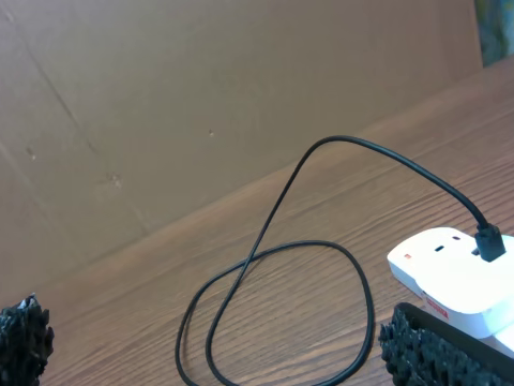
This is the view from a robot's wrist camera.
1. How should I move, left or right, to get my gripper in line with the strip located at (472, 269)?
right
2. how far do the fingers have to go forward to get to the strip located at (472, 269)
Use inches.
4.3
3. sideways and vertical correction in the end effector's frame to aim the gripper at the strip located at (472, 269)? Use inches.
right by 6.3, down by 2.6
